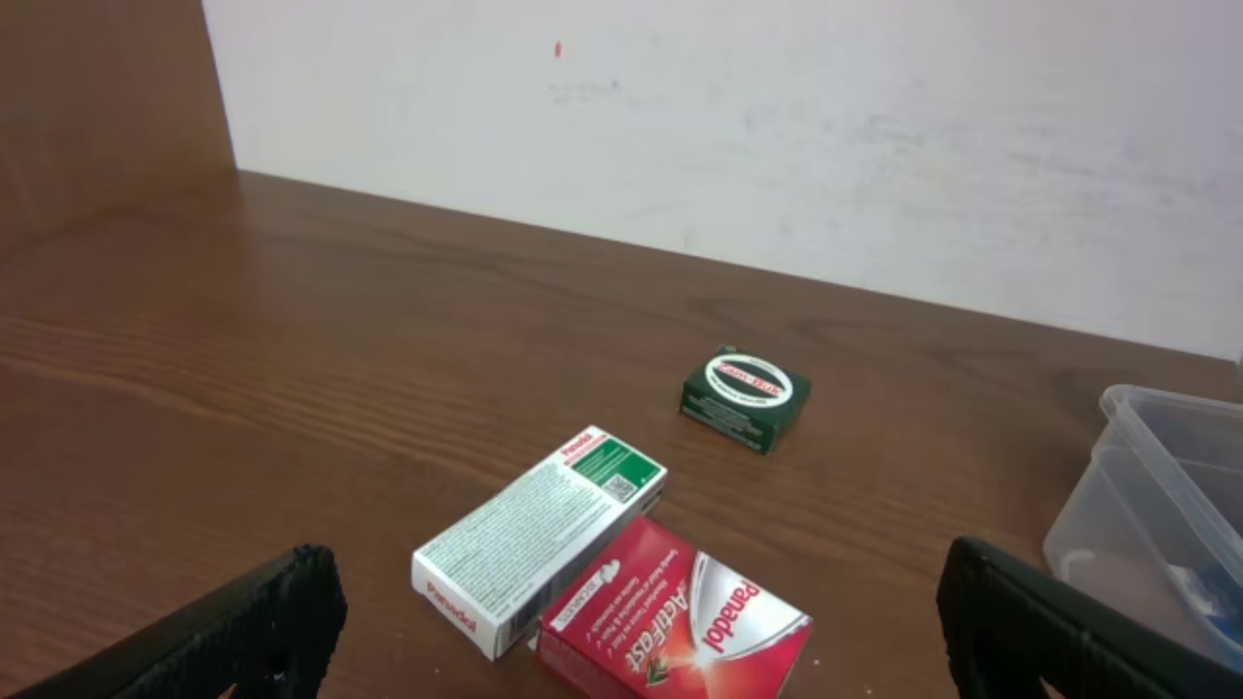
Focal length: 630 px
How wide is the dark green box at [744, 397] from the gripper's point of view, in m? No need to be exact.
I'd put it at 0.07 metres.
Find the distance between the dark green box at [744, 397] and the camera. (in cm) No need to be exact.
38 centimetres or so.
